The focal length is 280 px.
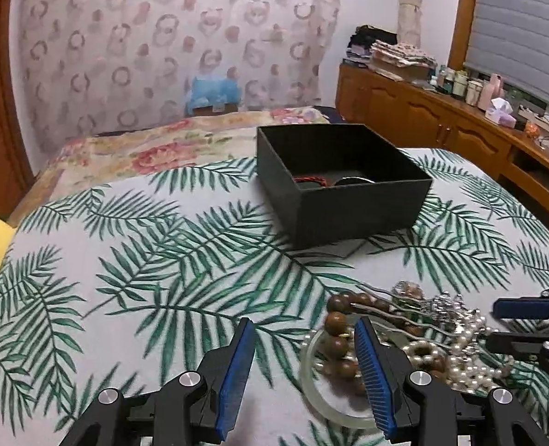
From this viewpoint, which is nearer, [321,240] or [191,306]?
[191,306]

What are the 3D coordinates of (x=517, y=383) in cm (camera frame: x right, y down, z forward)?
(17.4, 11.2, 12.3)

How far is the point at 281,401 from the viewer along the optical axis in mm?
133

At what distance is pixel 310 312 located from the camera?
0.180m

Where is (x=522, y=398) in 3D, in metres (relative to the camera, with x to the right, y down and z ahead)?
(0.174, 0.121, 0.113)

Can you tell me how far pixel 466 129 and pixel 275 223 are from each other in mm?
1321

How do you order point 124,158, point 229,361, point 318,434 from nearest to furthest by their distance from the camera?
point 229,361, point 318,434, point 124,158

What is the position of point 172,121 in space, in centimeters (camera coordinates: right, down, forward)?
(-74.2, -74.0, 187.0)

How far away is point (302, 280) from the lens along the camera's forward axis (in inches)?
7.98

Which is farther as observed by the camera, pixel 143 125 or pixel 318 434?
pixel 143 125

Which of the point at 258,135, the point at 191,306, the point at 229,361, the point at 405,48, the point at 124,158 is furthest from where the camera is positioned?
the point at 405,48

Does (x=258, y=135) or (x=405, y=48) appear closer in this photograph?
(x=258, y=135)

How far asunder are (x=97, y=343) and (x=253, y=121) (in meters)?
1.274

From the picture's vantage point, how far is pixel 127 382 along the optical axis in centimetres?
13.5

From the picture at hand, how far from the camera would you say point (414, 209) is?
23.5cm

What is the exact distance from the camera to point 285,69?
6.146ft

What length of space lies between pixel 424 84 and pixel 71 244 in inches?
71.82

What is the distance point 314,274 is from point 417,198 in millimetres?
115

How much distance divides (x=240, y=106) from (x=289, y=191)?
77.42 inches

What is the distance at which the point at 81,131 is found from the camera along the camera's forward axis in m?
1.637

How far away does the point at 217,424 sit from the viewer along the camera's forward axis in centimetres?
6.0

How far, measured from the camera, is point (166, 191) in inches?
11.42

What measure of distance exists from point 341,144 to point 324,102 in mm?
2077
